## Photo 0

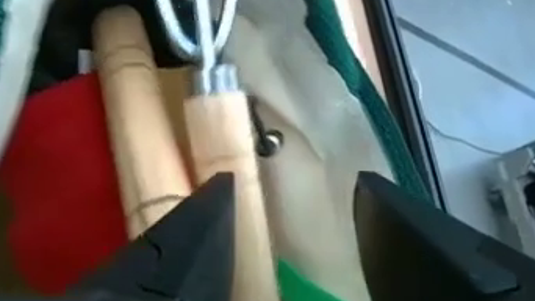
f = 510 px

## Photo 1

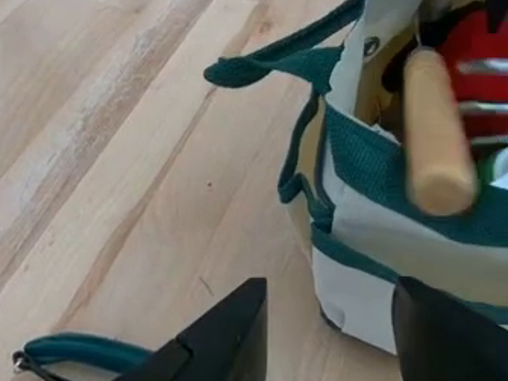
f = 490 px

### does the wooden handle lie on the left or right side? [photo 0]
left

